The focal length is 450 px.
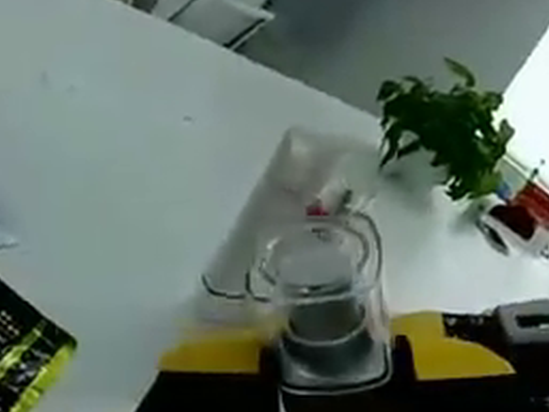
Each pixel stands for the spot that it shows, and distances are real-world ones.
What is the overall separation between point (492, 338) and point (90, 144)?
47.6cm

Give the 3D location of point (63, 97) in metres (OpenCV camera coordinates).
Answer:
(-0.282, -0.130, 0.536)

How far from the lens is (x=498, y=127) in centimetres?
108.6

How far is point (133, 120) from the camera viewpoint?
1.980ft

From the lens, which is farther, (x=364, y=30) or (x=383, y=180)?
(x=364, y=30)

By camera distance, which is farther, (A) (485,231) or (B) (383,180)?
(A) (485,231)

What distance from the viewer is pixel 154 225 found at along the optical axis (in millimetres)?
454

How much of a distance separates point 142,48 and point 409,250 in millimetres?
656

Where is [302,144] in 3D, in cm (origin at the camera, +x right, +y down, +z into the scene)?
(1.9, -4.3, 31.3)

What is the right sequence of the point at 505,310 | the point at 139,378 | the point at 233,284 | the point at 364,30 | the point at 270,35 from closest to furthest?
the point at 505,310, the point at 139,378, the point at 233,284, the point at 364,30, the point at 270,35

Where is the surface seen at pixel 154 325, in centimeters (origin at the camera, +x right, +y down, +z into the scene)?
(-9.8, 9.8, 34.9)

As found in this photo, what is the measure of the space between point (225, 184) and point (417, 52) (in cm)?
259.9

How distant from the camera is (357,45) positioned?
312.9 centimetres

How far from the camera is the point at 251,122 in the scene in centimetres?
87.9

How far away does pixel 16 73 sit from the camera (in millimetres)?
506

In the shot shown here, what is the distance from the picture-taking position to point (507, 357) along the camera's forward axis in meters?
0.137

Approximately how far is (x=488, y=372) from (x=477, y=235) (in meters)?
1.152

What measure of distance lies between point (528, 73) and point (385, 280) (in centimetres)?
228.6

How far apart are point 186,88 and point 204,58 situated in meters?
0.266

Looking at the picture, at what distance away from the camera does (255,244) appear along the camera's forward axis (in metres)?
0.352

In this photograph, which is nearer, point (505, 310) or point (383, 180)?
point (505, 310)

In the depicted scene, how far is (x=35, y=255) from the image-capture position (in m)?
0.328

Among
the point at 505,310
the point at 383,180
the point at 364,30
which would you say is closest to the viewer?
the point at 505,310
